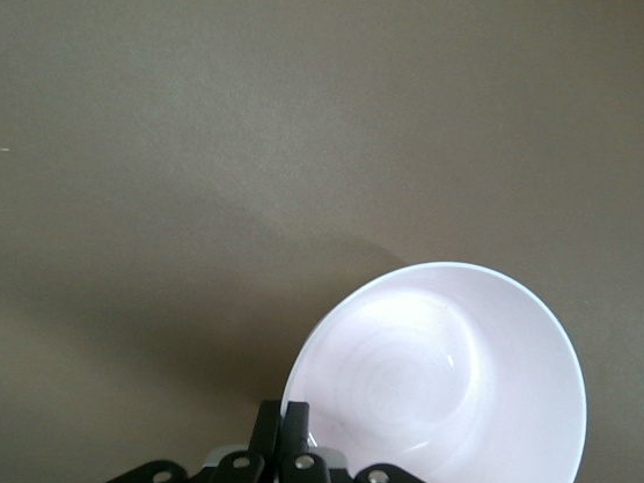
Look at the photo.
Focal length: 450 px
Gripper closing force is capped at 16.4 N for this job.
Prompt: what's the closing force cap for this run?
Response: The closing force is capped at 16.4 N.

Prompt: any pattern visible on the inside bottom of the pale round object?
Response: faint concentric rings

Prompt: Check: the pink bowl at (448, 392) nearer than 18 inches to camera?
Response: yep

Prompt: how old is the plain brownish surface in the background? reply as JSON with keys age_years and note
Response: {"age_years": null, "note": "can't tell the surface's age from a photo"}

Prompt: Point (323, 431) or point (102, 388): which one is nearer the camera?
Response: point (323, 431)

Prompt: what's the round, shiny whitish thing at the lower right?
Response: a bowl

